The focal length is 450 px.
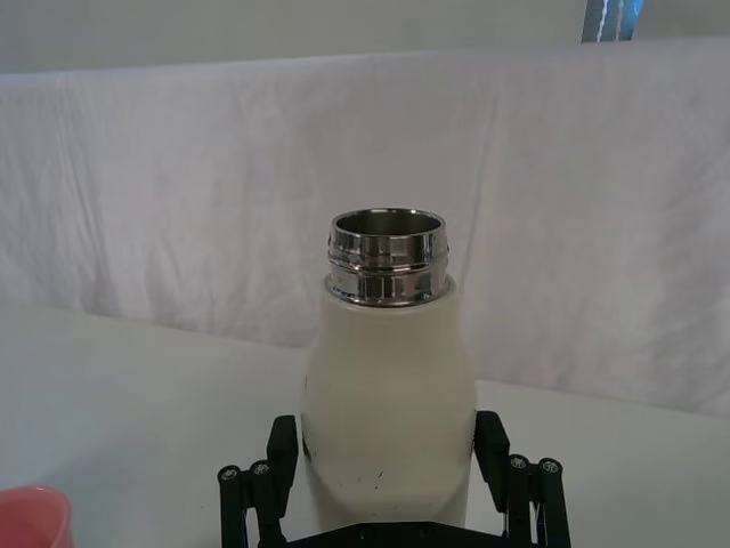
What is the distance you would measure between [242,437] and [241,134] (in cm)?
33.2

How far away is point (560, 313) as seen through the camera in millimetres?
466

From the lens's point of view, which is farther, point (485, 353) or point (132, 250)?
point (132, 250)

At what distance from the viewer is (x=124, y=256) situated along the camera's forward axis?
2.093 feet

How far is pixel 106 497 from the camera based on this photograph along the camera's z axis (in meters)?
0.323

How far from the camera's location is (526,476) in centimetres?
14.8

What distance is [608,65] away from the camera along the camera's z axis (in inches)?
14.98

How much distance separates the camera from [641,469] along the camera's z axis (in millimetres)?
334

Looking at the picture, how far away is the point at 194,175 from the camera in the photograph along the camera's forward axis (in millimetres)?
553

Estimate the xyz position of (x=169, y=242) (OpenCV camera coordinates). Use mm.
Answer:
(-269, -52, 603)

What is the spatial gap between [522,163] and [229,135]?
32.6 centimetres

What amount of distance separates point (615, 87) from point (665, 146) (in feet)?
0.223

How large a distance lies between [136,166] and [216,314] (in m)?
0.219

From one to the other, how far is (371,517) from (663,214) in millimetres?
397

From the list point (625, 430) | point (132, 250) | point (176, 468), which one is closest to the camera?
point (176, 468)

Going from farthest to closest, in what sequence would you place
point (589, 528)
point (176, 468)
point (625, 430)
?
1. point (625, 430)
2. point (176, 468)
3. point (589, 528)

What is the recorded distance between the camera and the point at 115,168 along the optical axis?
590 mm

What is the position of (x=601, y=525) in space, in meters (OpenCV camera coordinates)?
(0.153, 0.161, 0.292)

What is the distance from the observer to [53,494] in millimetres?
222

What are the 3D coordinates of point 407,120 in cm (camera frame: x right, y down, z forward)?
(3.8, -16.0, 44.6)

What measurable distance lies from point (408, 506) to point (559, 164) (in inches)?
14.35

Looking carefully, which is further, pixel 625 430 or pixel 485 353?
pixel 485 353

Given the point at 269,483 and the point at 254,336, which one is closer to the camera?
the point at 269,483
